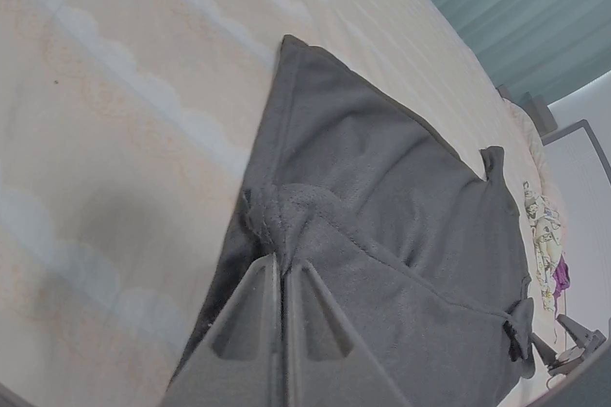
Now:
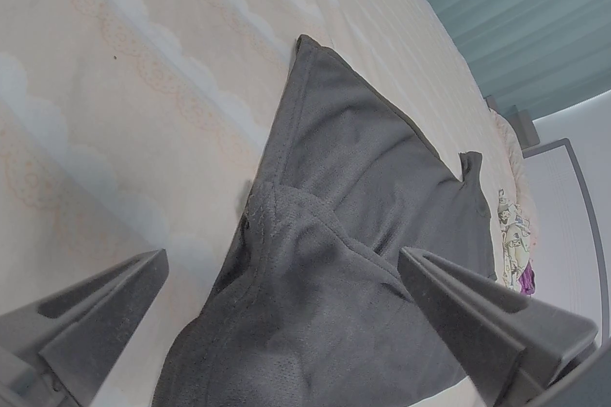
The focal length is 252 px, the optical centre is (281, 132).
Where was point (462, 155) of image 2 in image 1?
[483, 152]
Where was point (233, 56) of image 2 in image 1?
[201, 66]
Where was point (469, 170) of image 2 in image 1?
[492, 167]
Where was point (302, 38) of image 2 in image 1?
[286, 38]
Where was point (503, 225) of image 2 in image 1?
[532, 220]
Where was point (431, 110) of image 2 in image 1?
[444, 106]
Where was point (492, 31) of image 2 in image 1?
[495, 18]
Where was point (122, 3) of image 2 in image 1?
[69, 21]
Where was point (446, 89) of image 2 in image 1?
[457, 82]
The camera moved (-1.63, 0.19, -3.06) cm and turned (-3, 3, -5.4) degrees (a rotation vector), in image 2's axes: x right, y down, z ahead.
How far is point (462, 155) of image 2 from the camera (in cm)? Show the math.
In image 1: (483, 152)
Lens distortion: too large to triangulate
Depth by eye: about 43.4 cm
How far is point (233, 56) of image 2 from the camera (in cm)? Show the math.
In image 1: (201, 66)
Lens distortion: small
Without the rotation = (201, 66) rotated by (3, -3, 5.4) degrees = (192, 42)
Disparity in x = 192 - 233 = -41 px
Pixels from centre = 192 - 281 = -89 px
Depth = (focal length * move right - pixels from centre * move ahead) / disparity = (252 * (-1.63) - (-89) * (-3.06)) / (-41) = (-410.76 - 272.34) / (-41) = -683.1 / (-41) = 16.7 cm
